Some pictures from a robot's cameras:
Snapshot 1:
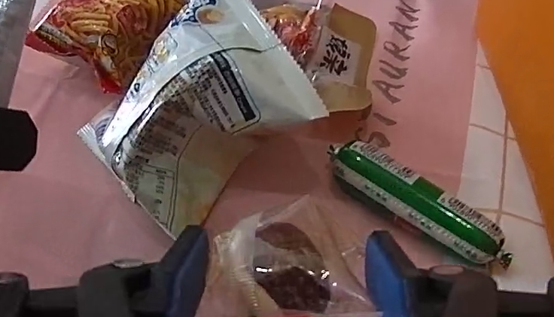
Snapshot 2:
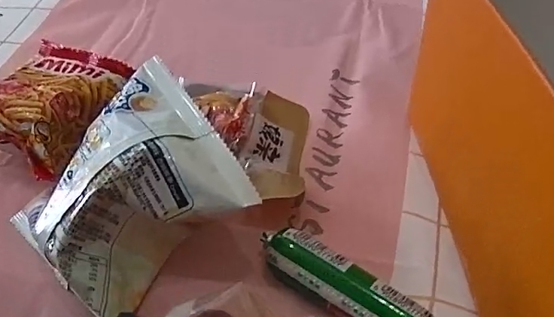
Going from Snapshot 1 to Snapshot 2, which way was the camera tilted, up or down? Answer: up
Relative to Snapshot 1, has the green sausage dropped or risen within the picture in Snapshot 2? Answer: dropped
